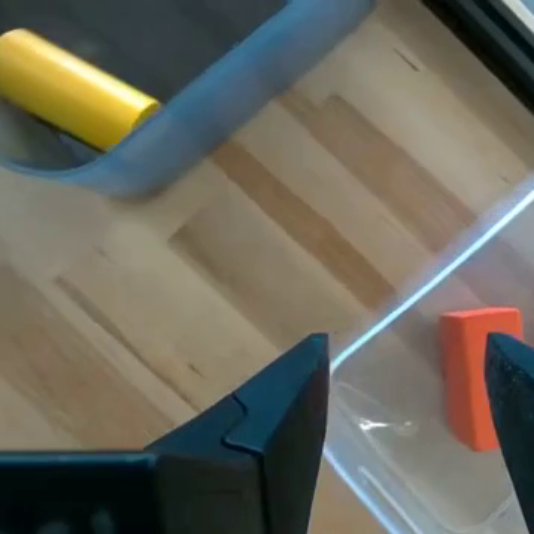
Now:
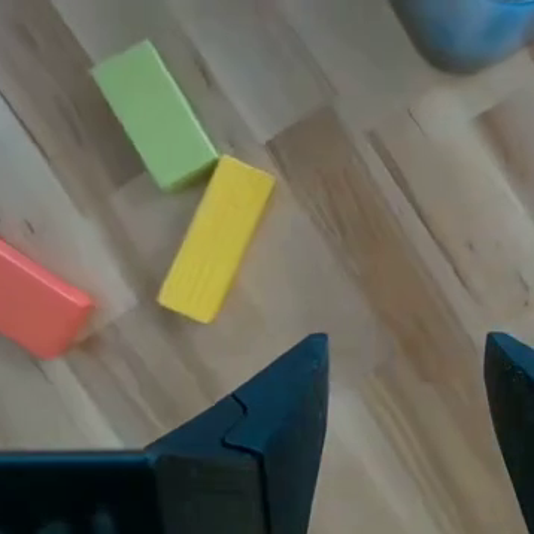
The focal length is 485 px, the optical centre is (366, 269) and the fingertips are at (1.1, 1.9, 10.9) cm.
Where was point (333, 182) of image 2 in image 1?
[28, 340]
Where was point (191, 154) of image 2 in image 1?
out of view
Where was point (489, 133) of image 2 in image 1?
[190, 249]
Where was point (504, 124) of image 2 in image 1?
[203, 236]
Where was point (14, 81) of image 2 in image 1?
out of view
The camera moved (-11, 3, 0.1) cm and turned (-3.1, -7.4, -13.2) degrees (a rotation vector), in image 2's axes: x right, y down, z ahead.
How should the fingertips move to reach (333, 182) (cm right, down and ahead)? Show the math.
Same point in image 1: (28, 340)
Lens distortion: small
Without the rotation = (28, 340) rotated by (3.1, 7.4, 13.2) degrees = (110, 243)
Shift in x = 110 - 333 = -223 px
Pixels from centre = 110 - 366 = -256 px
Depth = (focal length * move right - pixels from centre * move ahead) / shift = (485 * (-11) - (-256) * 0.1) / (-223) = (-5335 - (-25.6)) / (-223) = -5309.4 / (-223) = 23.8 cm
Right of the camera = (x - centre x) * depth / focal length = (333 - 366) * 23.8 / 485 = -1.6 cm
Down from the camera = (y - centre y) * depth / focal length = (182 - 269) * 23.8 / 485 = -4.3 cm
From the fingertips = (right, down, depth) - fingertips = (-1.6, -4.3, 23.8) - (1.1, 1.9, 10.9) = (-2.7, -6.2, 12.9) cm
If I closed now, would that point be between the fingertips? no
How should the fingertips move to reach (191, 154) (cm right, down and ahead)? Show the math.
Same point in image 1: out of view, so can't triangulate
Estimated depth ≈ 21.4 cm
Right of the camera = (x - centre x) * depth / focal length = (191 - 366) * 21.4 / 485 = -7.7 cm
Down from the camera = (y - centre y) * depth / focal length = (154 - 269) * 21.4 / 485 = -5.1 cm
From the fingertips = (right, down, depth) - fingertips = (-7.7, -5.1, 21.4) - (1.1, 1.9, 10.9) = (-8.8, -7.0, 10.5) cm
If I closed now, would that point be between the fingertips? no
